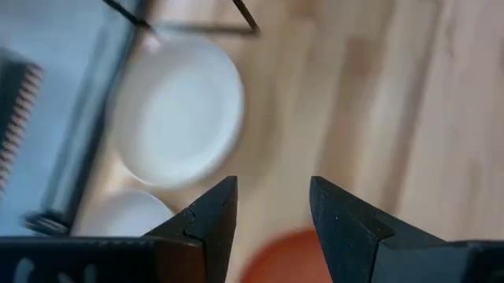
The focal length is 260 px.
Is the white plate located at [177, 109] positioned to the left or right of the gripper in this frame?
left
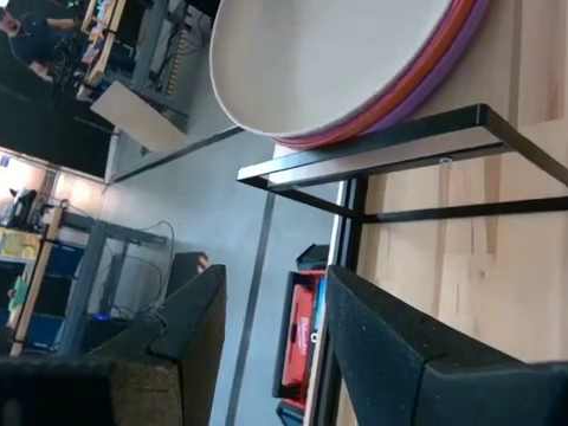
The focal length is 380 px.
Is the white plate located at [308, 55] positioned to the left or right of the gripper in this frame?
right
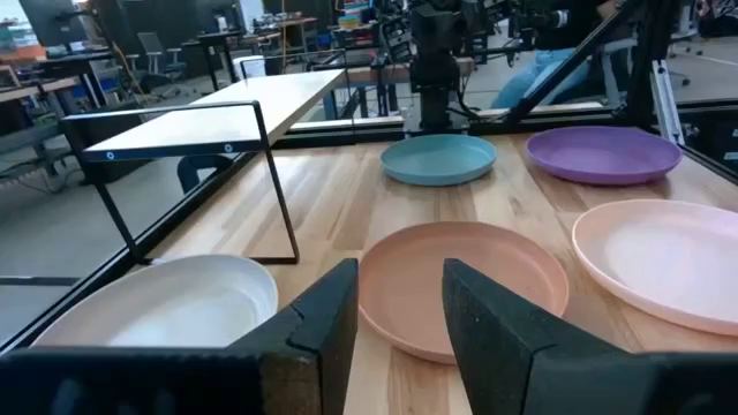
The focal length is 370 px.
Is the white plate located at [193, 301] positioned to the left or right of the gripper in this frame?
left
